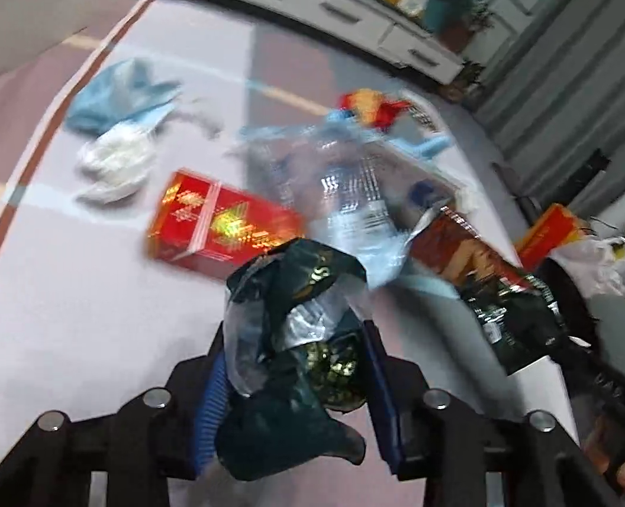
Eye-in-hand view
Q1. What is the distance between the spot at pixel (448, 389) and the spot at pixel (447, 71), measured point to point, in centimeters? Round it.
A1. 232

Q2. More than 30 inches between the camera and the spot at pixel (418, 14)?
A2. Yes.

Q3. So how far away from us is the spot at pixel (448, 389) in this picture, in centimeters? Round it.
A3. 25

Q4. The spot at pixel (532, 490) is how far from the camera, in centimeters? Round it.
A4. 5

